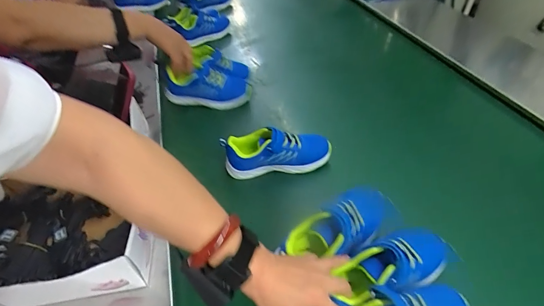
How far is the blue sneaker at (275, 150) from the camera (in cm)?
59.5
